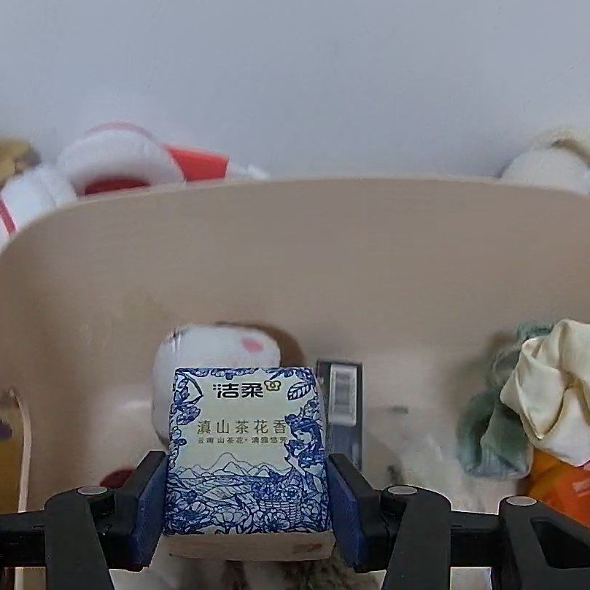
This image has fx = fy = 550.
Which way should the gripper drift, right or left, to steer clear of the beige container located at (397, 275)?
left
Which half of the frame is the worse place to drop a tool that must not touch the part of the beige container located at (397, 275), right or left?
right
